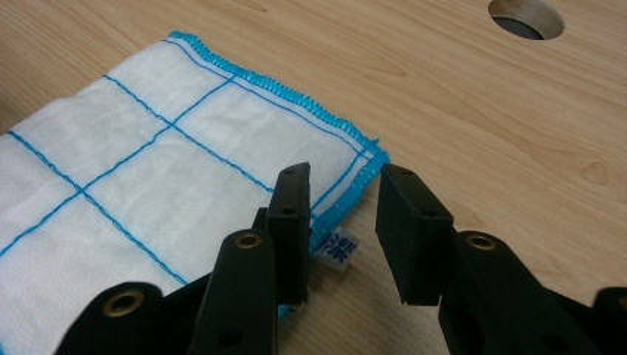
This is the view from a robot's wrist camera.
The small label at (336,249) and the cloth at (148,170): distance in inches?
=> My estimate is 3.5 inches.
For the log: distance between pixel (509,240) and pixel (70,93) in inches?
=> roughly 8.7 inches
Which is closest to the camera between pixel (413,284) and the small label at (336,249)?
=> Pixel (413,284) is closer to the camera.
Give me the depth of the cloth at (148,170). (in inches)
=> Roughly 5.6 inches from the viewpoint.
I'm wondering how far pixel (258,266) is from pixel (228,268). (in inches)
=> Somewhere around 0.2 inches.
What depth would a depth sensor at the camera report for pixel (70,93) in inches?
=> Around 6.4 inches.
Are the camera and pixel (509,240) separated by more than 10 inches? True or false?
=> False
